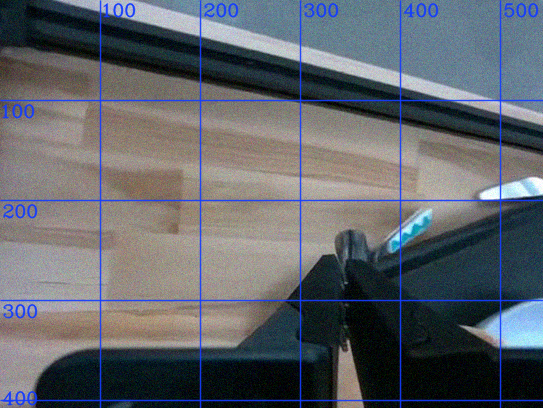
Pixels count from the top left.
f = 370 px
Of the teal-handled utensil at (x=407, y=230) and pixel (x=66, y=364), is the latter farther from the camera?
No
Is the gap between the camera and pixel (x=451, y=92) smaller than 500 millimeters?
Yes
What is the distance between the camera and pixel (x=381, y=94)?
271 millimeters
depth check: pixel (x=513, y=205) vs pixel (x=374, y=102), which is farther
Pixel (x=513, y=205)
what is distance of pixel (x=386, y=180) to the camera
287 millimeters
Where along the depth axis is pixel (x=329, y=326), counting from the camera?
64 millimeters
